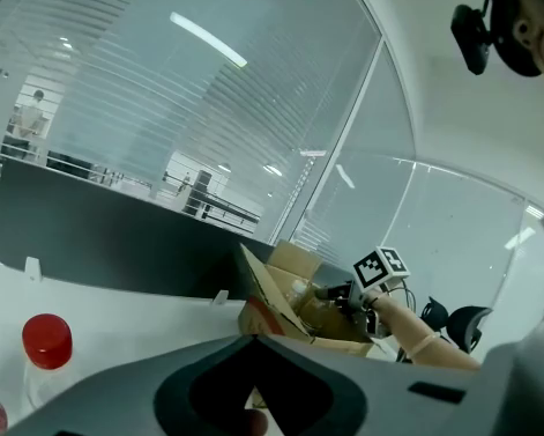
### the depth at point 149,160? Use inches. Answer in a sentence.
In camera coordinates, point 149,160 has a depth of 14.8 inches.

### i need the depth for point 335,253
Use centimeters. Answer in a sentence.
From the lens, point 335,253 is about 103.3 centimeters away.

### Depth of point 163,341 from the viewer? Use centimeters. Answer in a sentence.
From the lens, point 163,341 is about 27.3 centimeters away.

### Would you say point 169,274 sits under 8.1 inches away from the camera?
nope

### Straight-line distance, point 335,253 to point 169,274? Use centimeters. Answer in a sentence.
Taking depth into account, point 335,253 and point 169,274 are 92.0 centimeters apart.

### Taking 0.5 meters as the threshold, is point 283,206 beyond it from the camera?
yep

